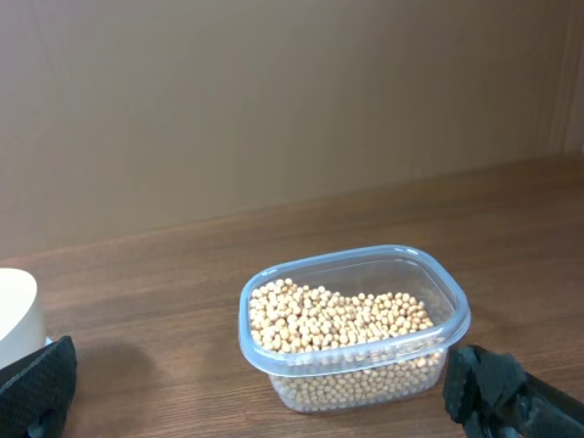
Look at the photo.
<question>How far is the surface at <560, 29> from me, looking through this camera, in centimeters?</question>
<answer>58.0 cm</answer>
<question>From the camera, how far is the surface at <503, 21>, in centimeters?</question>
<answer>56.3 cm</answer>
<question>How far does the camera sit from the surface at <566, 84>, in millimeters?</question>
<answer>618 mm</answer>
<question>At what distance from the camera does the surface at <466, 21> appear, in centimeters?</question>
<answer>55.5 cm</answer>
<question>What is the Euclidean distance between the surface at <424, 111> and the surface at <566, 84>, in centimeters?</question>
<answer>22.1 cm</answer>
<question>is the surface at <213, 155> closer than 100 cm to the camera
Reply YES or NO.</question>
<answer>YES</answer>
